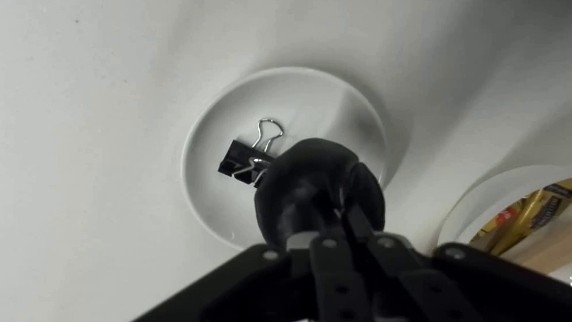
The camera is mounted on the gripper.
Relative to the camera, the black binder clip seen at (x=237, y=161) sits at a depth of 25.3 cm.
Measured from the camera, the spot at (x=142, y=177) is 25.5 cm away.
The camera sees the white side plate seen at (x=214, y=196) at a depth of 26.1 cm.
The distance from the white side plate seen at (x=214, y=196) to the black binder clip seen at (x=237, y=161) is 2.8 cm.
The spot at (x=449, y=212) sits 30.6 cm from the camera.
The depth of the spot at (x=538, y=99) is 27.6 cm.
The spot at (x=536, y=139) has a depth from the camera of 28.9 cm.
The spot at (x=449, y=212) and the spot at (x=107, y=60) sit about 24.4 cm from each other.
